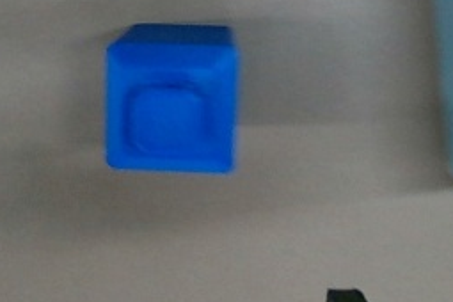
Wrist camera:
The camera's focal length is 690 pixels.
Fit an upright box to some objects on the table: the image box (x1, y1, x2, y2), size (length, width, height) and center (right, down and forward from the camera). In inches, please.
1. blue cube: [107, 23, 238, 172]; [1.8, 1.7, 2.8]; [-0.8, -1.0, 10.5] in

